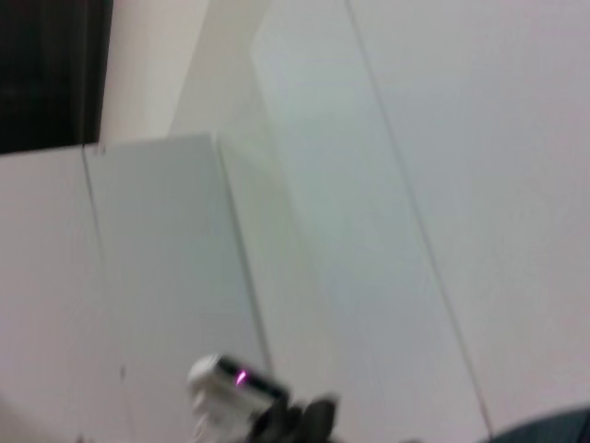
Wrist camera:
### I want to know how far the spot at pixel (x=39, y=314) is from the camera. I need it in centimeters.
121 centimeters

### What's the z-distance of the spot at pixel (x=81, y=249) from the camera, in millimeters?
1270 millimeters

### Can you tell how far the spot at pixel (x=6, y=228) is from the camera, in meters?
1.24 meters

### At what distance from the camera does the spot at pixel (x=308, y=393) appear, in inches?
46 inches

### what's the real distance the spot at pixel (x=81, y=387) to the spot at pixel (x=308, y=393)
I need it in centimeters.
48 centimeters

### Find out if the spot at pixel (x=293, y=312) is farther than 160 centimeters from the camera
no

